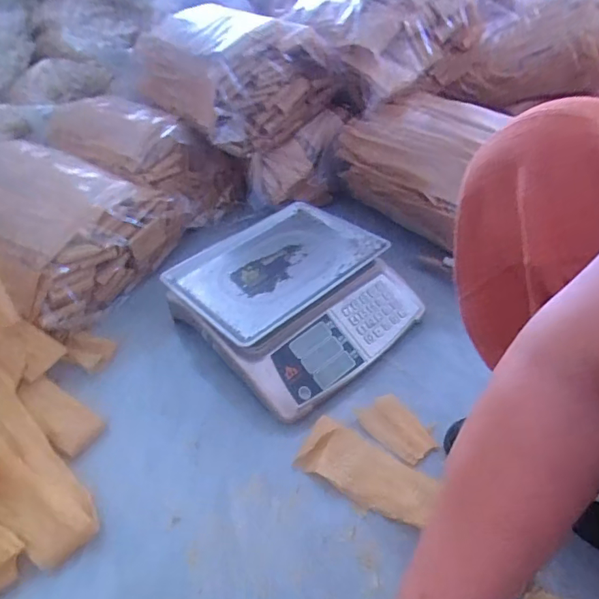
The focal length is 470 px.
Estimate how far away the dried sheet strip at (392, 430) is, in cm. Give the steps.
Opposite edges: (371, 404), (425, 458)
Real size ≈ 11.1 cm
Size in the image = √((425 - 371)² + (458 - 404)²) = 76 px
Distance from the camera = focal length × real size / size in the image = 470 × 11.1 / 76 = 68.6 cm
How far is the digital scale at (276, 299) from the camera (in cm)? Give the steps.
Opposite edges: (225, 362), (387, 240)
Real size ≈ 36.1 cm
Size in the image = √((387 - 225)² + (362 - 240)²) = 203 px
Distance from the camera = focal length × real size / size in the image = 470 × 36.1 / 203 = 83.6 cm
